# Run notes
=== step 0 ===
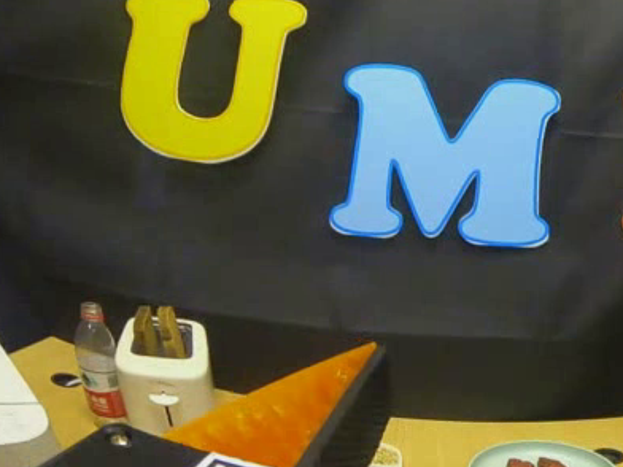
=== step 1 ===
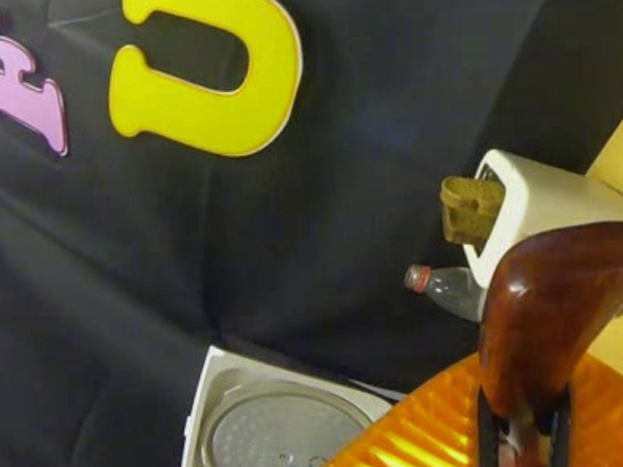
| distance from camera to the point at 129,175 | 88.5 cm. |
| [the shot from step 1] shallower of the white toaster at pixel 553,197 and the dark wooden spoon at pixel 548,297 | The dark wooden spoon. |
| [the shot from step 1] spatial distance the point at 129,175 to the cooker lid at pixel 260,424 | 55.4 cm. |
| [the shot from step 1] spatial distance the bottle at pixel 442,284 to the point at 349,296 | 40.8 cm. |
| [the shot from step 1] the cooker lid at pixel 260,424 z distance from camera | 52.6 cm. |
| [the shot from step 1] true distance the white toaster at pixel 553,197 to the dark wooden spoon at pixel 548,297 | 38.9 cm. |
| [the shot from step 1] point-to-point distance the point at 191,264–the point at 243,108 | 40.0 cm. |
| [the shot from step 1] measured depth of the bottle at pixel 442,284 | 52.9 cm. |
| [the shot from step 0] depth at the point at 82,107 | 84.5 cm. |
